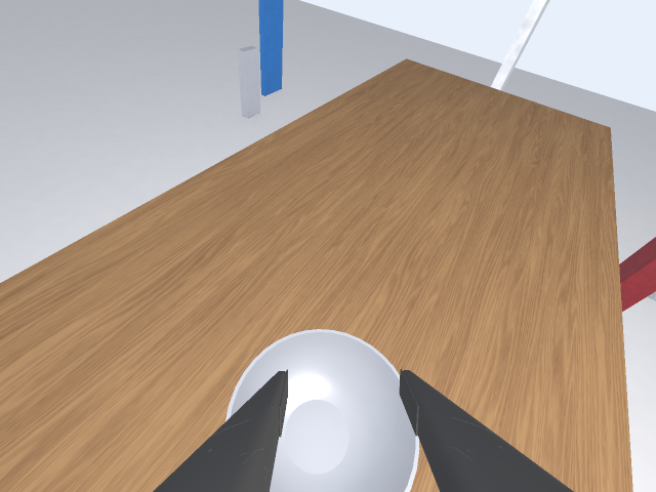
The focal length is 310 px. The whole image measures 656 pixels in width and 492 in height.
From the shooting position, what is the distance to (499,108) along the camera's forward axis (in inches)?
35.11

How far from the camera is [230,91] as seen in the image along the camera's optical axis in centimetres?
225.2

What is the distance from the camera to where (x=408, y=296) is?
410 mm

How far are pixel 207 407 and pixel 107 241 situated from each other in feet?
0.857

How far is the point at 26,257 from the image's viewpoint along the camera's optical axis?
1142 millimetres

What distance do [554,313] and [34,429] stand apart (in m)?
0.584

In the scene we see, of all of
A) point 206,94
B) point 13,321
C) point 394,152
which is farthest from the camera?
point 206,94

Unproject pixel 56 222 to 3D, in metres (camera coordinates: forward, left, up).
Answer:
(1.266, 1.102, 0.094)

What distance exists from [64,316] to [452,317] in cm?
44.7

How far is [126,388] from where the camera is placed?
29.6 centimetres

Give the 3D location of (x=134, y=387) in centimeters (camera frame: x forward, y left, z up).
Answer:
(29.8, 18.5, -13.6)

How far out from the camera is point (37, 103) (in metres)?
1.831

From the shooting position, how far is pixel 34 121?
170.6cm

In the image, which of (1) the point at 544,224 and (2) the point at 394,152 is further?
(2) the point at 394,152

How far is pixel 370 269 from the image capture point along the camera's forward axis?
0.433 meters

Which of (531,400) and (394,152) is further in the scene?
(394,152)

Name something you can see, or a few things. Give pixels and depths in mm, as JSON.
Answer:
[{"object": "bowl", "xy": [335, 415], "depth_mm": 301}]

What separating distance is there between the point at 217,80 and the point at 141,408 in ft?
8.462
